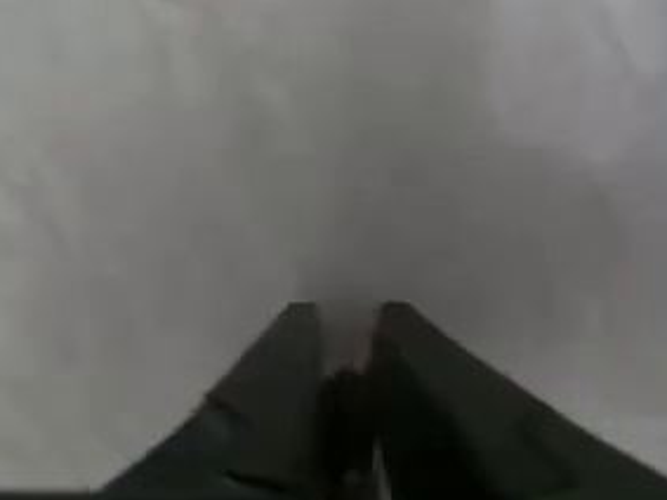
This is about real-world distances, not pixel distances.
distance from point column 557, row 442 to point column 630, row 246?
4.4 centimeters
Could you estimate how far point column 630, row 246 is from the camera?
10.5 centimeters
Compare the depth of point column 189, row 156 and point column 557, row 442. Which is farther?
point column 189, row 156
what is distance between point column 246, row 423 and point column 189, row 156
4.7 centimeters
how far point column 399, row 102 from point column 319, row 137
1.2 centimeters
